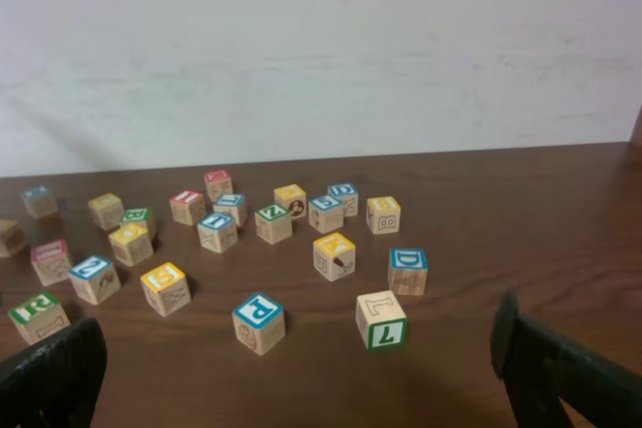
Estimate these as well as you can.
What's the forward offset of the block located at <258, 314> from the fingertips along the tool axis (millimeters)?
164 millimeters

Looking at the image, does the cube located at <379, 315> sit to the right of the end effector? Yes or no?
yes

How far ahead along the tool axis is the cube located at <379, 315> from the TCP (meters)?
0.160 meters

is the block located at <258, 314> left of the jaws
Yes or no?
yes

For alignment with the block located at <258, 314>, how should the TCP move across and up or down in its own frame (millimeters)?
left by 30 millimeters, down by 122 millimeters

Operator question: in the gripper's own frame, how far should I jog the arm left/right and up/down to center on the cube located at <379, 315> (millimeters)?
right by 62 millimeters, down by 120 millimeters

